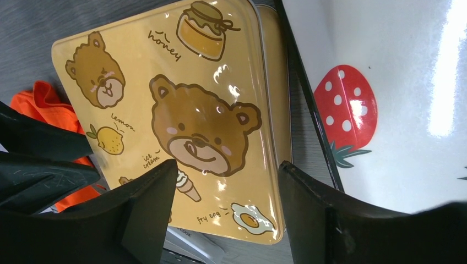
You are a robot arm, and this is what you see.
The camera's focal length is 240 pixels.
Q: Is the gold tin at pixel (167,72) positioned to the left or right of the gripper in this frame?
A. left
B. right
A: A
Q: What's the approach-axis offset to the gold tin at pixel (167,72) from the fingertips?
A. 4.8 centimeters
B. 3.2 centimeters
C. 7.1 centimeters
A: A
